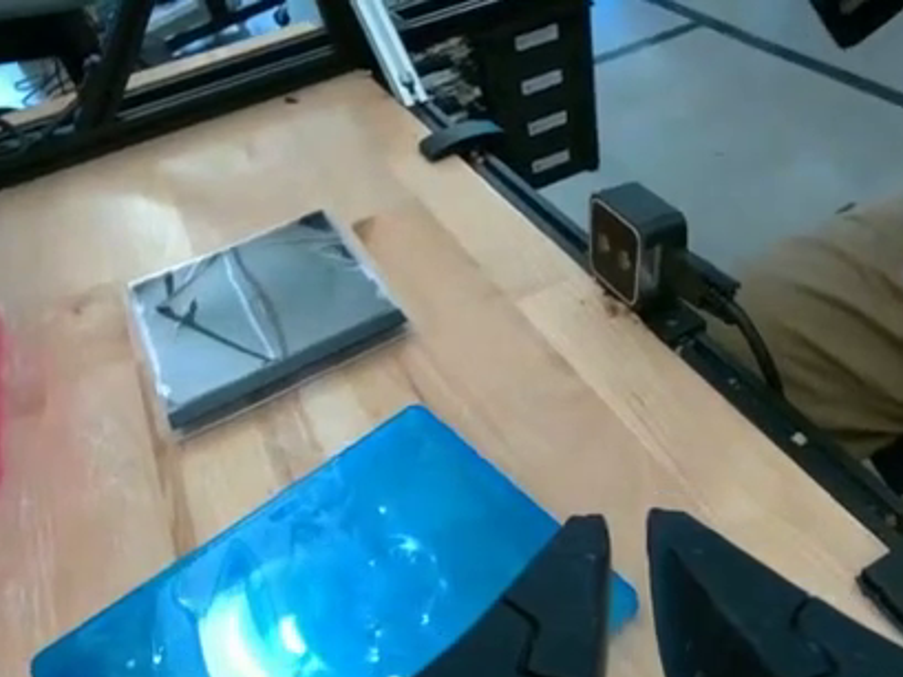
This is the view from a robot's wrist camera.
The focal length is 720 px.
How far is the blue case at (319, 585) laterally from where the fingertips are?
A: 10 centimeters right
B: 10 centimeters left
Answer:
B
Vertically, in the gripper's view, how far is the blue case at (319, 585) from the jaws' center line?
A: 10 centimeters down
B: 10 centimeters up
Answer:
A
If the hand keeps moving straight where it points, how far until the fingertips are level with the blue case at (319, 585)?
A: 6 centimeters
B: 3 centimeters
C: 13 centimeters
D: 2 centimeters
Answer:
C
